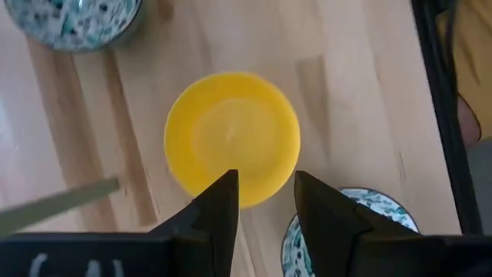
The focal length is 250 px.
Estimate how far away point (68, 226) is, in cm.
27.0
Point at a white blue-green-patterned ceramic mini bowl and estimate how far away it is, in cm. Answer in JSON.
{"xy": [74, 25], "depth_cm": 24.6}
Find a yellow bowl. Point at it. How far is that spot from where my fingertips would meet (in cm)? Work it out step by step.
Where the fingertips would meet: at (271, 184), depth ≈ 11.0 cm
Yellow bowl: at (231, 131), depth ≈ 26.2 cm
Ahead = object depth − fingertip depth = 26.2 − 11.0 = 15.2 cm
Right of the fingertips ≈ -2.7 cm
Down from the fingertips ≈ -2.9 cm
Straight-line distance = √(ahead² + right² + down²) = √(15.2² + (-2.7)² + (-2.9)²) = 15.7 cm
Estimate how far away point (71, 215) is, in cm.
27.0
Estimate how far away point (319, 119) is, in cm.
26.7
